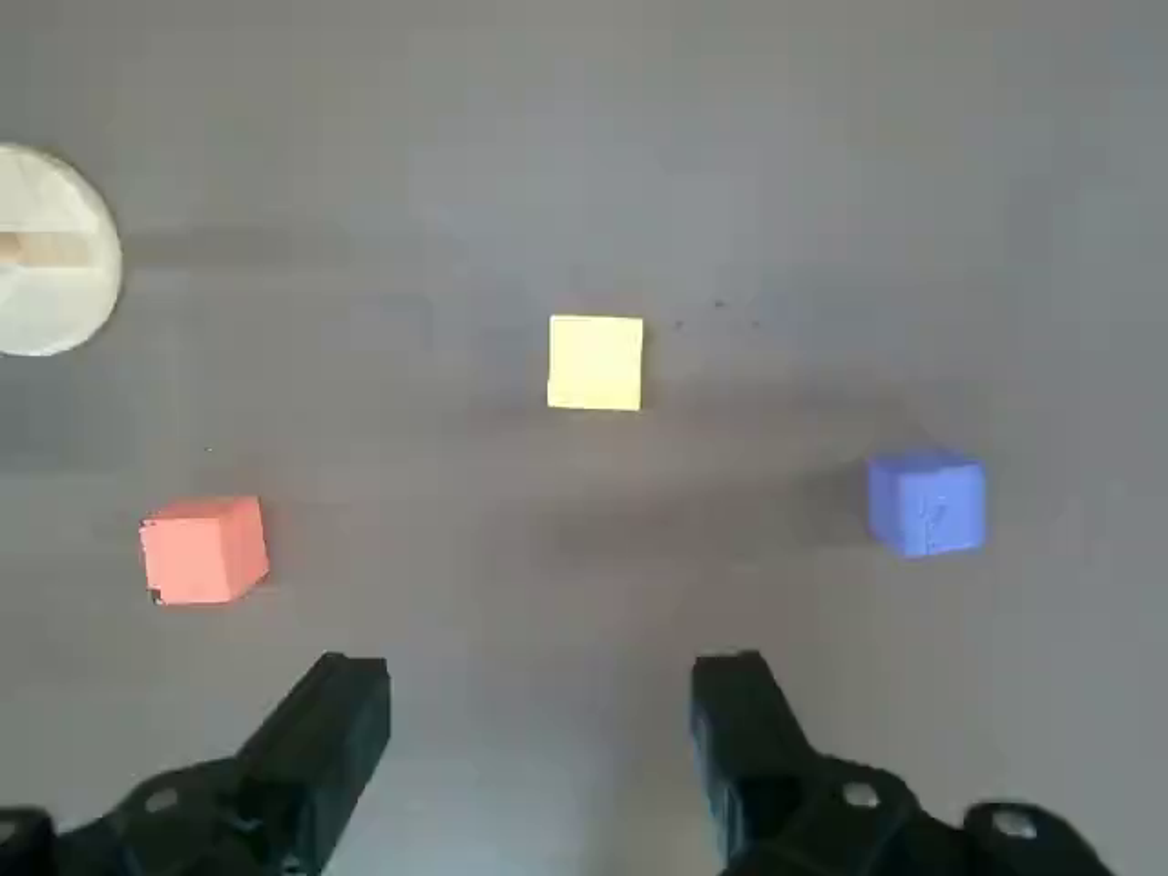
Operator: Would moving the gripper rightward in the image take it from the small yellow cube @ (594, 375) toward the purple cube @ (926, 493)?
Robot: yes
Operator: To centre the purple cube @ (926, 493) in the shot, which way should the camera pan, right or left?
Robot: right
